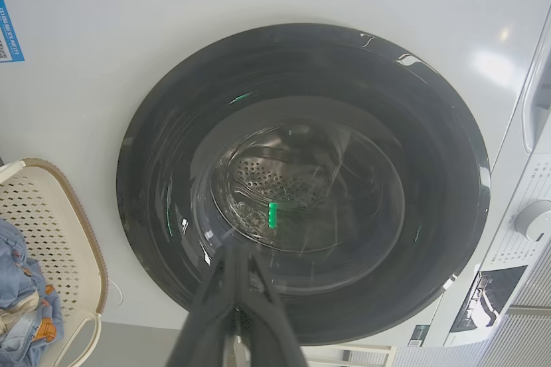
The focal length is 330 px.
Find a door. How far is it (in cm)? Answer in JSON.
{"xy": [153, 160], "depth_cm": 40.3}
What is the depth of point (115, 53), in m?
0.366
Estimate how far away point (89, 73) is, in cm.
38.3
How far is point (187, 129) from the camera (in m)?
0.380
